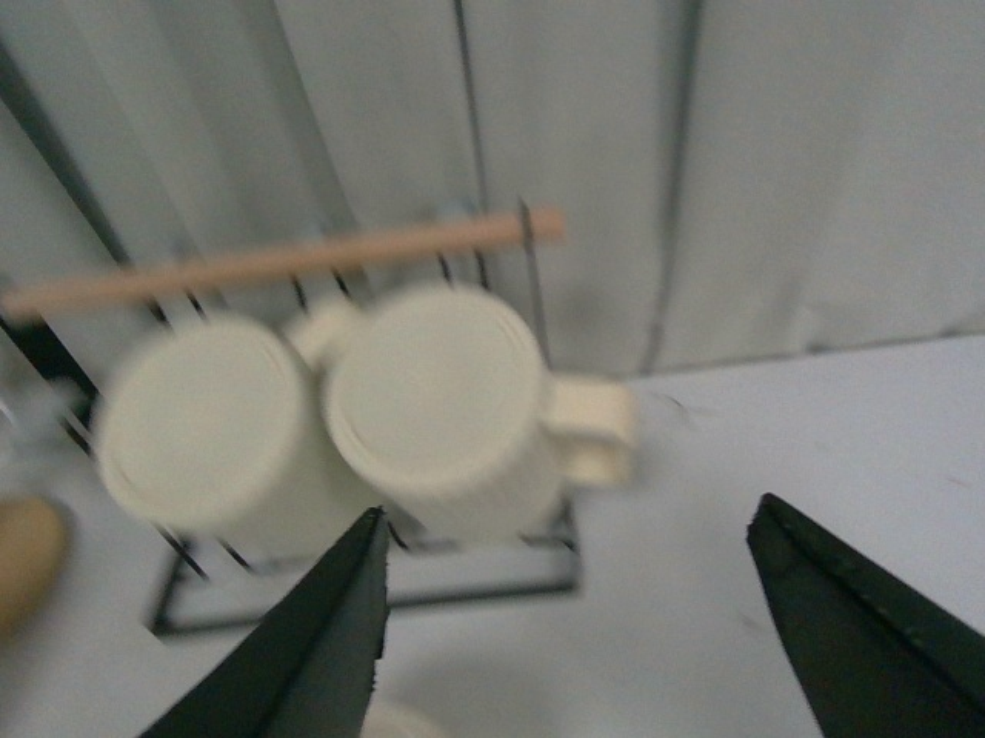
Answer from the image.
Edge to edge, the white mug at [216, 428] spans 73 mm.
